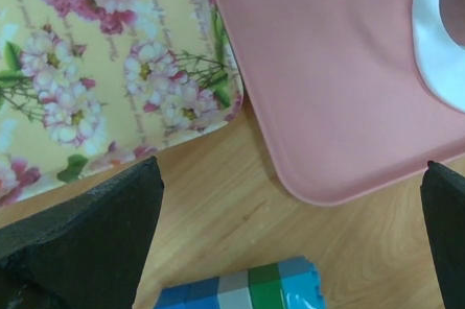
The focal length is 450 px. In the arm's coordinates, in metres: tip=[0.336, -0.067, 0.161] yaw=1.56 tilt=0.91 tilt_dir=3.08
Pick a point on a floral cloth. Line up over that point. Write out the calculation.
Floral cloth: pixel (39, 66)
Spot straight below the gripper: (276, 148)
Gap right in the image ~ -0.149 m
Gap up in the image ~ 0.049 m
Image right, in the arm's axes = (cos(yaw), sin(yaw)) = (cos(1.56), sin(1.56)) = (0.011, 1.000)
Image up, in the arm's axes = (-sin(yaw), cos(yaw)) = (-1.000, 0.011)
Move = gap right * image right + gap up * image up = -0.149 * (0.011, 1.000) + 0.049 * (-1.000, 0.011) = (-0.051, -0.148) m
Target = tip + move = (0.336, -0.067) + (-0.051, -0.148) = (0.285, -0.215) m
Length of the move = sqrt((-0.051)**2 + (-0.148)**2) = 0.157 m
Lined up before the move (within 0.02 m)? 0.157 >= 0.02, so no
